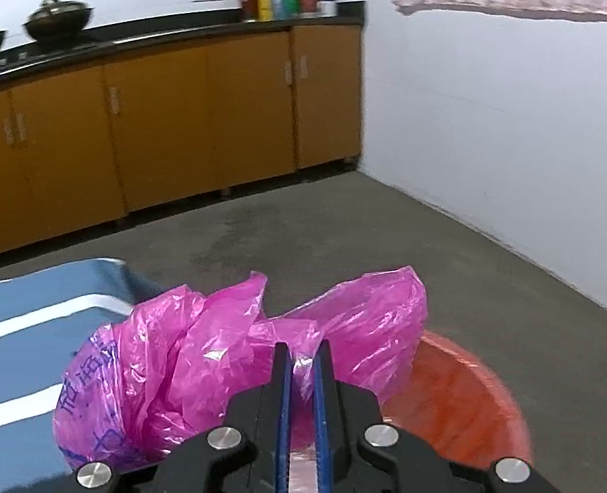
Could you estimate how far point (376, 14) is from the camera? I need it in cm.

165.3 centimeters.

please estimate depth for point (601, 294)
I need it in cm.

That's 109.7 centimeters.

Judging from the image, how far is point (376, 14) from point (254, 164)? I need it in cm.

Just about 87.8 centimeters.

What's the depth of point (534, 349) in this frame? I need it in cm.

98.1 centimeters or so.

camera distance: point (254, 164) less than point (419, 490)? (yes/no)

no

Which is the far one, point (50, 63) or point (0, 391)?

point (50, 63)

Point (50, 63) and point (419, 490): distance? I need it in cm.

Straight line: 165.0 centimeters.

